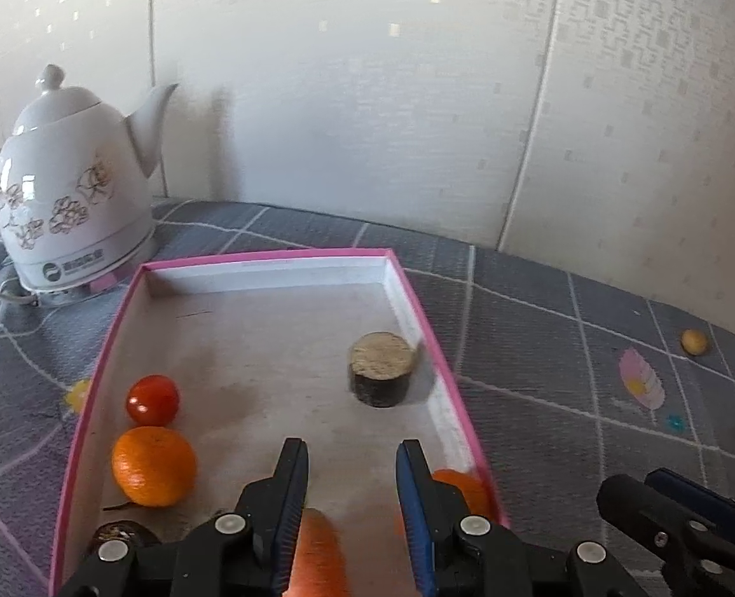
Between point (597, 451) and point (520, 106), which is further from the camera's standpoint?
point (520, 106)

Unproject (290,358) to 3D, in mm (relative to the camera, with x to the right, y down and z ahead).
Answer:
(-48, 37, 237)

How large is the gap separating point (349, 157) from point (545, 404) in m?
0.283

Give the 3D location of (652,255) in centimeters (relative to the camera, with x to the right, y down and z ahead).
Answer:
(30.6, -5.7, 33.8)

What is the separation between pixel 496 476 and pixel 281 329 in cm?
16.4

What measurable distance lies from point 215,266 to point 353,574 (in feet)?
0.728

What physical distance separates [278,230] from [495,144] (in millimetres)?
221

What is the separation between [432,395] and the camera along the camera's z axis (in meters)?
0.213

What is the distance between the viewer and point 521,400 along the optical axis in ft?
0.753

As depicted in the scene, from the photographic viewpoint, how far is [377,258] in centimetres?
28.9

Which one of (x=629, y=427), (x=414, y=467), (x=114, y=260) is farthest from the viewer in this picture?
(x=114, y=260)

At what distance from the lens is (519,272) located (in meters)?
0.353

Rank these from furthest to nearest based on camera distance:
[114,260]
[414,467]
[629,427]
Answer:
[114,260] > [629,427] > [414,467]

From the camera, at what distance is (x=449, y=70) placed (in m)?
0.300

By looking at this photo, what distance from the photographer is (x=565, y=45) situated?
25.6cm

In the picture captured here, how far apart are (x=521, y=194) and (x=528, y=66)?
0.418 ft

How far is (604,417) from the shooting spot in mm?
223

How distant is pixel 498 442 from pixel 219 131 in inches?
15.46

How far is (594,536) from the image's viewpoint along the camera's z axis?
0.512 ft

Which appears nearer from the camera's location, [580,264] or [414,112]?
[414,112]

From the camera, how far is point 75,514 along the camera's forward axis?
118 millimetres

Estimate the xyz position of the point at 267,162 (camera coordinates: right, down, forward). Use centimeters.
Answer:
(-10.3, -14.7, 38.9)

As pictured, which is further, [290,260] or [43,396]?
[290,260]
